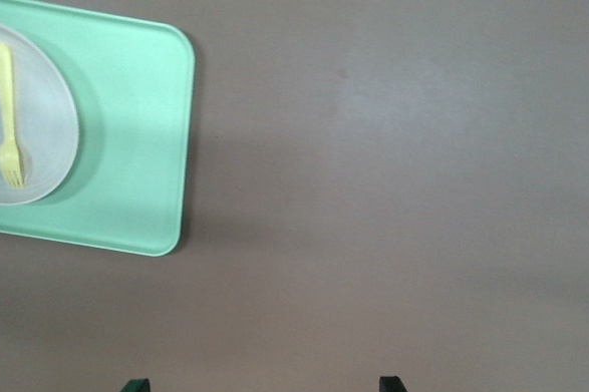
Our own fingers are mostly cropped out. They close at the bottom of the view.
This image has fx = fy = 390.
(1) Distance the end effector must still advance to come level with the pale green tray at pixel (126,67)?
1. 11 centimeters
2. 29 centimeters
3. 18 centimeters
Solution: 2
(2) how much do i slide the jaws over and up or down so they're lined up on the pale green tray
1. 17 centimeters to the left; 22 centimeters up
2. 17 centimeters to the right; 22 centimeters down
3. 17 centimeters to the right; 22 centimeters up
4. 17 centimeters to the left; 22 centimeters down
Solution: 1
